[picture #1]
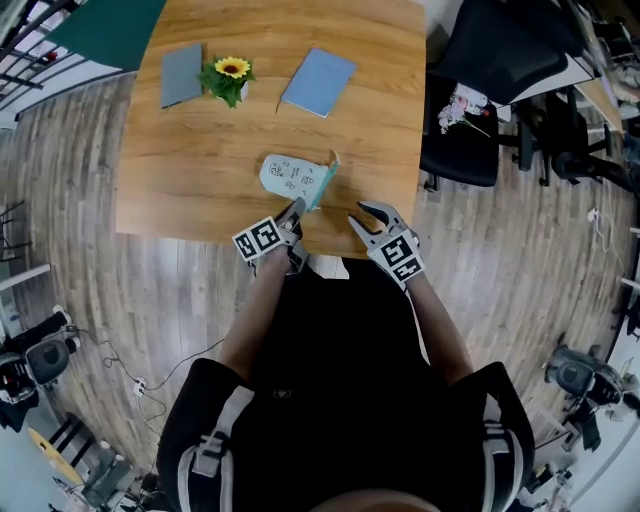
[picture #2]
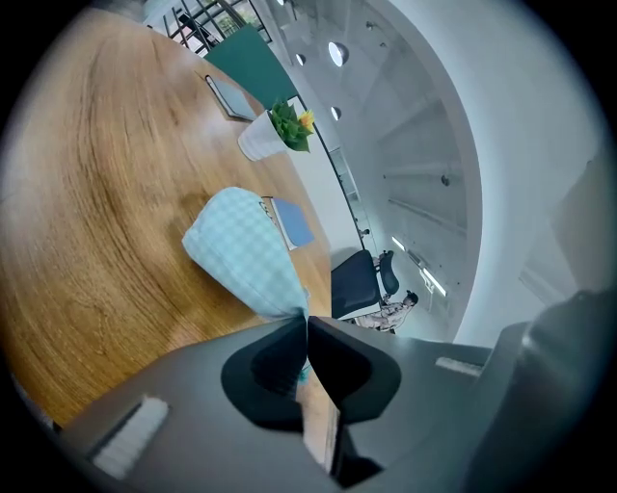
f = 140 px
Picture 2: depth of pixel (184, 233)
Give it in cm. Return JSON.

{"value_cm": 13.2}

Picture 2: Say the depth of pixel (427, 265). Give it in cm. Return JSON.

{"value_cm": 375.1}

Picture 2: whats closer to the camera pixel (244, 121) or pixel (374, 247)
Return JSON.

{"value": "pixel (244, 121)"}

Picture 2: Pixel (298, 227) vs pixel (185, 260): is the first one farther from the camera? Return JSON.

{"value": true}

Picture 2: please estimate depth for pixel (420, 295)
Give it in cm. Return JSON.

{"value_cm": 365.3}

